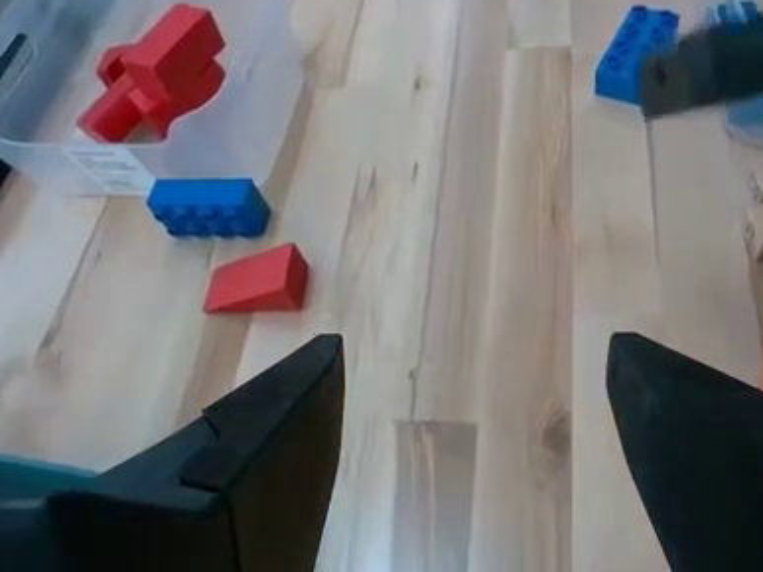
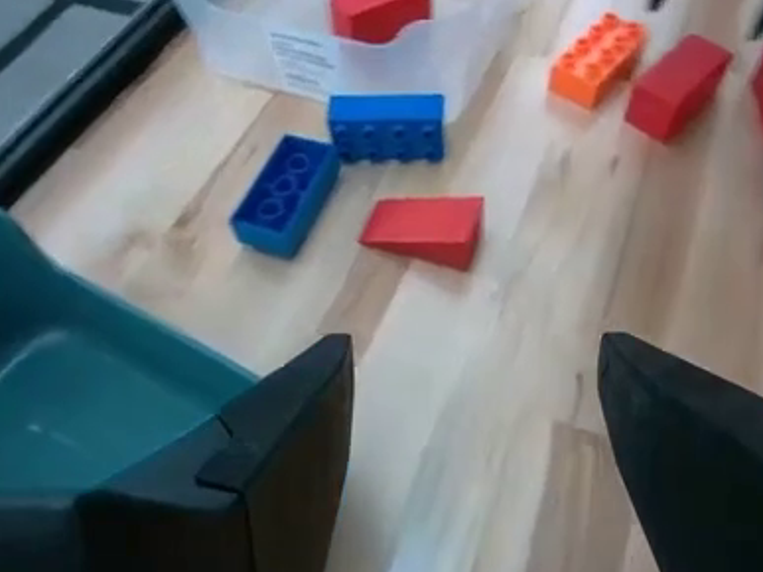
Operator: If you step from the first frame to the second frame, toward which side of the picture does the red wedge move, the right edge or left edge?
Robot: right edge
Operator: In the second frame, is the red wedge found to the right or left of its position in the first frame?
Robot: right
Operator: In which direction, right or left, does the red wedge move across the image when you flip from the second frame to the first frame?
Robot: left
